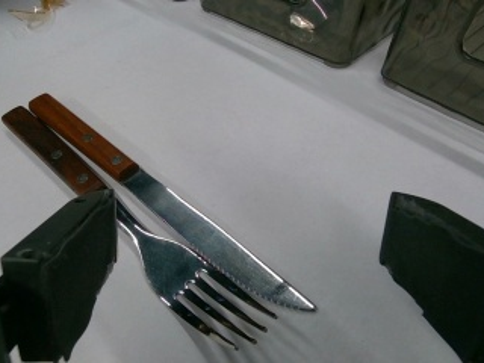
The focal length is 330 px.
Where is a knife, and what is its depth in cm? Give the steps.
Location: (217, 245)
Endpoints: (162, 219), (180, 196)
Size in the image = √((180 - 162)² + (219 - 196)²) = 29 px
True size ≈ 1.4 cm
Distance = focal length · true size / size in the image = 330 · 1.4 / 29 = 15.9 cm
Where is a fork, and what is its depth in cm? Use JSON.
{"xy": [179, 273], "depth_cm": 13.9}
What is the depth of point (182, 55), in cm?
24.5
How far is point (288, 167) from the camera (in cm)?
17.0
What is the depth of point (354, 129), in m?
0.181
